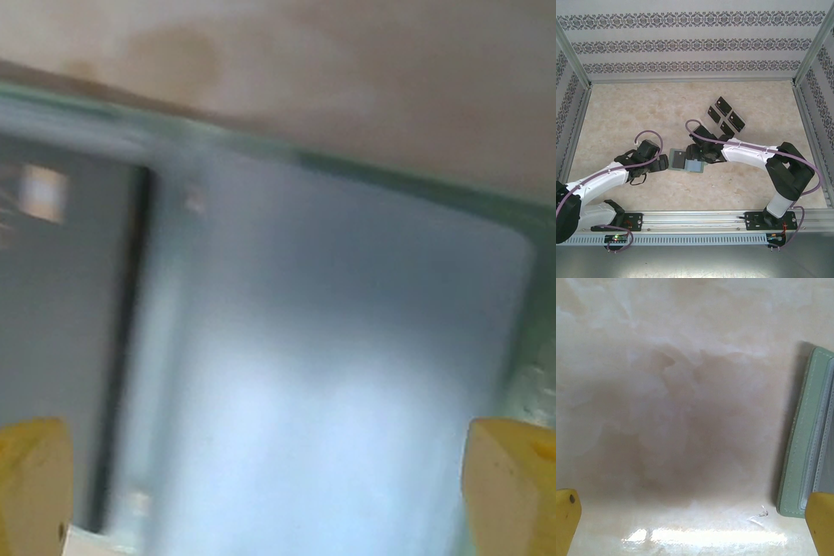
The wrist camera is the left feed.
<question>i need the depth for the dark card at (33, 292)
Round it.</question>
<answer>about 15cm</answer>
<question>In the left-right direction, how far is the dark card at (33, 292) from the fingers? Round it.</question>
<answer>left 5cm</answer>
